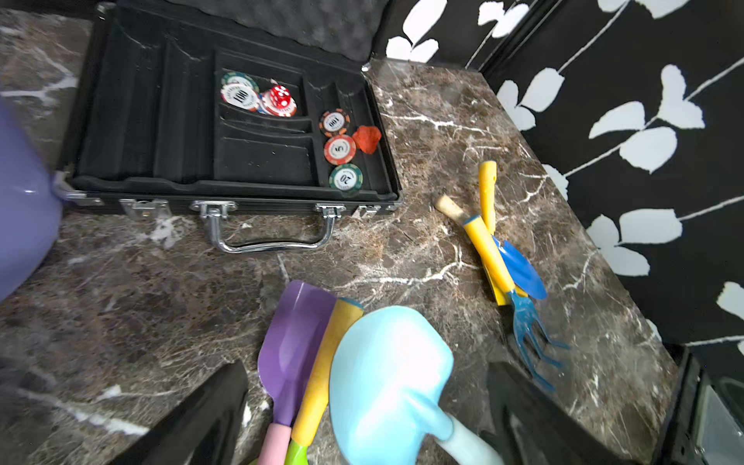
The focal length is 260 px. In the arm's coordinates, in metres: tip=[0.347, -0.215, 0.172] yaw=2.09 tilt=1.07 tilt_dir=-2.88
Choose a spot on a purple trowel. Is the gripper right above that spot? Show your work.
Purple trowel: pixel (294, 342)
Spot straight below the gripper: (333, 377)
Error right in the image ≈ -0.001 m
Error up in the image ≈ 0.029 m
Image right, in the arm's axes = (cos(yaw), sin(yaw)) = (cos(2.09), sin(2.09)) = (-0.496, 0.868)
Image up, in the arm's axes = (-sin(yaw), cos(yaw)) = (-0.868, -0.496)
Move = error right * image right + error up * image up = -0.001 * (-0.496, 0.868) + 0.029 * (-0.868, -0.496) = (-0.025, -0.015) m
New position = tip + move = (0.347, -0.215) + (-0.025, -0.015) = (0.322, -0.230) m
Length of the move = sqrt((-0.025)^2 + (-0.015)^2) = 0.029 m
Lined up (within 0.02 m)? 0.029 >= 0.02, so no
